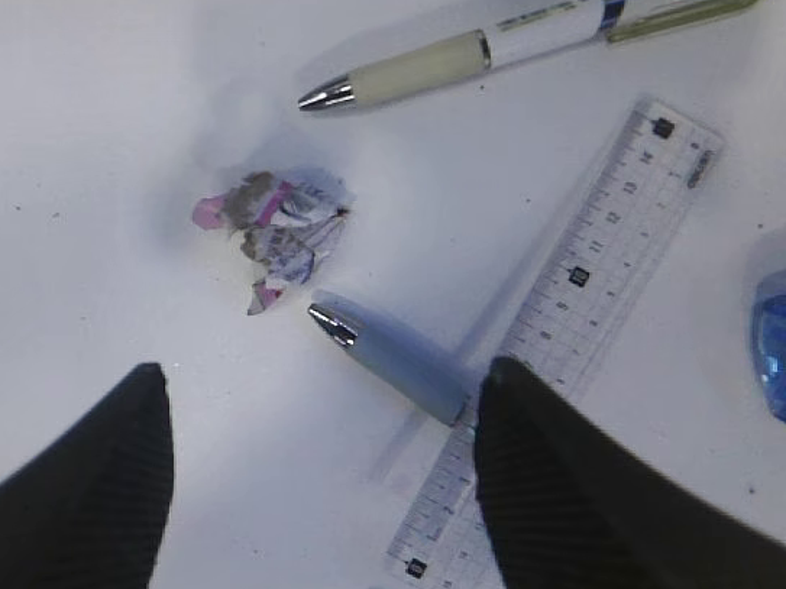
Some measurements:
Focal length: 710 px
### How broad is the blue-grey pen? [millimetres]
Probably around 13 mm.

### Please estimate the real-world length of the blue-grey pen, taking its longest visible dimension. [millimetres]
I'd put the blue-grey pen at 54 mm.

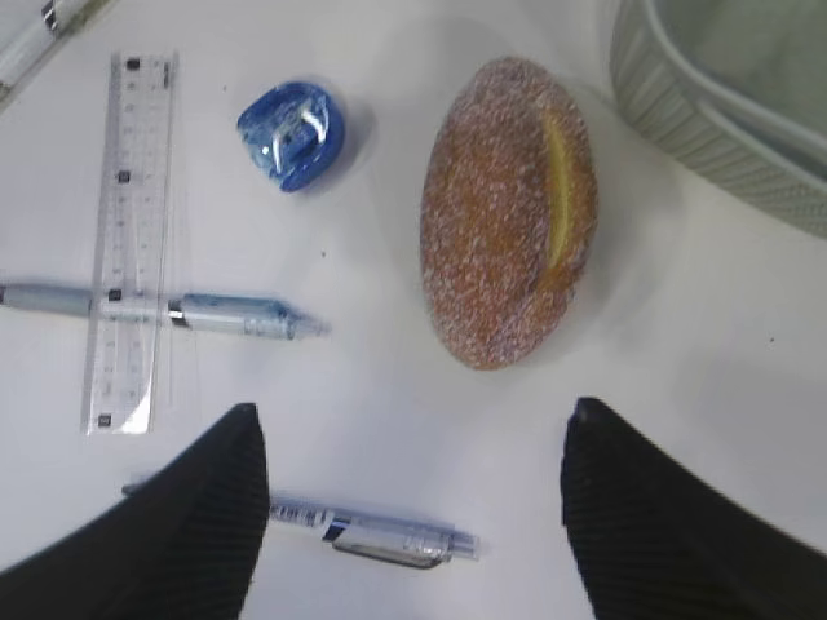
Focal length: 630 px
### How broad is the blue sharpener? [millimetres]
Probably around 41 mm.

